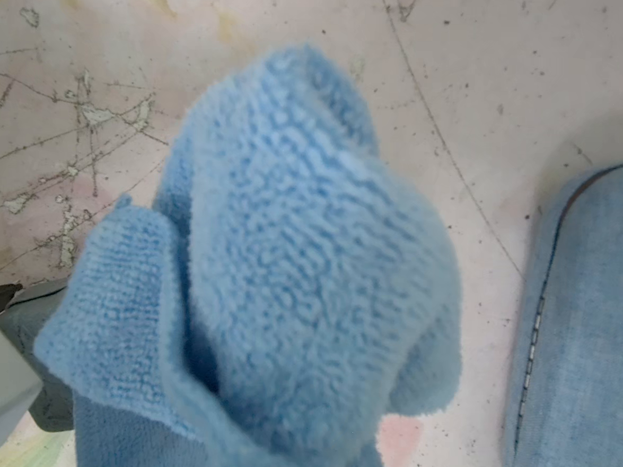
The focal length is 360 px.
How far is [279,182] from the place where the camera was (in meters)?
0.058

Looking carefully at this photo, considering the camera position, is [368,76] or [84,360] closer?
[84,360]

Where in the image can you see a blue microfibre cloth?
(295, 262)

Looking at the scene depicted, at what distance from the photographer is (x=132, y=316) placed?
7.6 cm

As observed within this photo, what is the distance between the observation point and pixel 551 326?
0.151 m

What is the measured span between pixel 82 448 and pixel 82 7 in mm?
171

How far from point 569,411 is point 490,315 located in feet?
0.143

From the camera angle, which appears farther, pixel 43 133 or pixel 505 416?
pixel 505 416

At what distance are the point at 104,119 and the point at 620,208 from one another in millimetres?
215

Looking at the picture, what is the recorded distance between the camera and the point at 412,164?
0.539 ft

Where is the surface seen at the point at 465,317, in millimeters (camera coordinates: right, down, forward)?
(73, 38, 181)

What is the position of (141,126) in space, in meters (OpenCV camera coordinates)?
(-0.083, -0.049, 0.166)

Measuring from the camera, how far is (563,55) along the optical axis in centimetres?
15.2

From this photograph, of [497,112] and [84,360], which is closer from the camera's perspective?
[84,360]

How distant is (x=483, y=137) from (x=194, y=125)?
135mm

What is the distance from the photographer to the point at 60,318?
0.257 ft

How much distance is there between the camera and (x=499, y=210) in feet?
0.550

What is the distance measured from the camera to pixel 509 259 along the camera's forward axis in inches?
6.81
